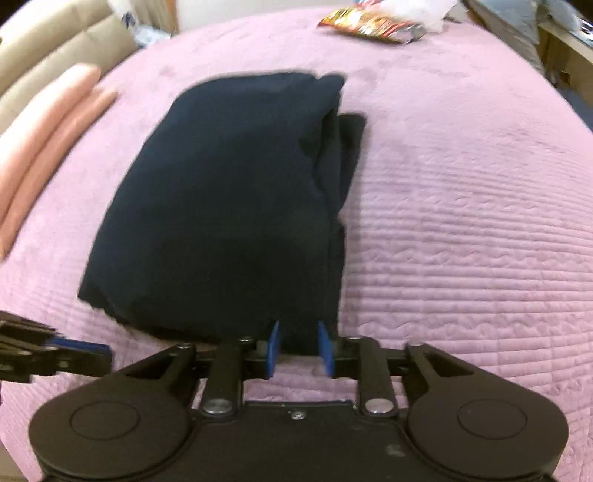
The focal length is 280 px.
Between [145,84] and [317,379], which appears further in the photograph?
[145,84]

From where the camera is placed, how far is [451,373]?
2.89 inches

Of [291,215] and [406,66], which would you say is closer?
[291,215]

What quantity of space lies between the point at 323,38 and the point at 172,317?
0.74 meters

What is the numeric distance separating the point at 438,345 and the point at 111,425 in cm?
21.3

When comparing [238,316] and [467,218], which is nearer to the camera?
[238,316]

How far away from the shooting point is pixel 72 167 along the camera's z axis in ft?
1.48

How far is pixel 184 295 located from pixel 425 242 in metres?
0.21

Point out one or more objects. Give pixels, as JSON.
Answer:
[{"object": "snack packet", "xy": [370, 26]}, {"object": "white plastic bag", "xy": [418, 9]}, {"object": "beige headboard", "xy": [55, 44]}]

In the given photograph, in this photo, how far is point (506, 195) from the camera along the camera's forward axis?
0.807 feet

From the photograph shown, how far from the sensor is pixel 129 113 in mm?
509

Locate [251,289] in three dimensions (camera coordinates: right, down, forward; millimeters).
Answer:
(-32, 20, 176)

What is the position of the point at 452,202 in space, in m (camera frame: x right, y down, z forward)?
(0.157, -0.058, 0.251)

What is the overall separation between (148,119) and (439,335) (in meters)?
0.61

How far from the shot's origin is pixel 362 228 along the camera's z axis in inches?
9.89

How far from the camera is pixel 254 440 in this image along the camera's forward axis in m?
0.05

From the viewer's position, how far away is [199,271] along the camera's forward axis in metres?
0.18

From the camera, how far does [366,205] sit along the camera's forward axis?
26.3cm
